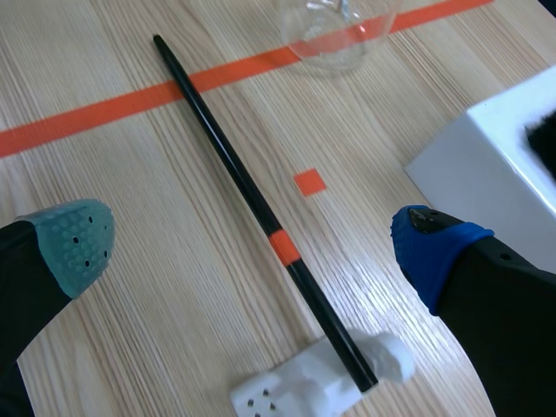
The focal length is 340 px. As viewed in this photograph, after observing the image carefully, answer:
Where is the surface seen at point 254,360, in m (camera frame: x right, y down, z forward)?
(-0.017, 0.093, 0.204)

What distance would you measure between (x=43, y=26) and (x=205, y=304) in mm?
253

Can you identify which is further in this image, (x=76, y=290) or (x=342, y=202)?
(x=342, y=202)

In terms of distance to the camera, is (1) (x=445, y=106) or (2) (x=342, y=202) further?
(1) (x=445, y=106)

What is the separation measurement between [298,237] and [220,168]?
75mm

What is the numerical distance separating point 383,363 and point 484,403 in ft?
0.344

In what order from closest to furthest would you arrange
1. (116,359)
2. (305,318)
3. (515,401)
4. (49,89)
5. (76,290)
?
1. (515,401)
2. (76,290)
3. (116,359)
4. (305,318)
5. (49,89)

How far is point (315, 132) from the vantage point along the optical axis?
0.899 ft

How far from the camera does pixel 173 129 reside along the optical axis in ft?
0.826

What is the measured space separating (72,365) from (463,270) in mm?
204

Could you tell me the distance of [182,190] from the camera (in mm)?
235

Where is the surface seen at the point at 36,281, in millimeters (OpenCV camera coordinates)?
(-61, 19, 83)

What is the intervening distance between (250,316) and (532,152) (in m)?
0.199

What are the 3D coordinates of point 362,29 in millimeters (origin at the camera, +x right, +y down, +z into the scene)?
(76, -171, 325)

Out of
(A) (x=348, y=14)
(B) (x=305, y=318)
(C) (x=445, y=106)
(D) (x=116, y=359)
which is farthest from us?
(A) (x=348, y=14)

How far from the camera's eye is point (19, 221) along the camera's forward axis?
8.5 cm

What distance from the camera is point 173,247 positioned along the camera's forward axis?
220mm

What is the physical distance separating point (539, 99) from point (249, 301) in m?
0.231

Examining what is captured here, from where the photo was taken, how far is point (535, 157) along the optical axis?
20.0 centimetres

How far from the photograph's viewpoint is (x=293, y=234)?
23.8 centimetres

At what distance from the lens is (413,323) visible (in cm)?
23.0

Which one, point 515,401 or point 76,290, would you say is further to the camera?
point 76,290

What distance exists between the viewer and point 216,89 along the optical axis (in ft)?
0.892
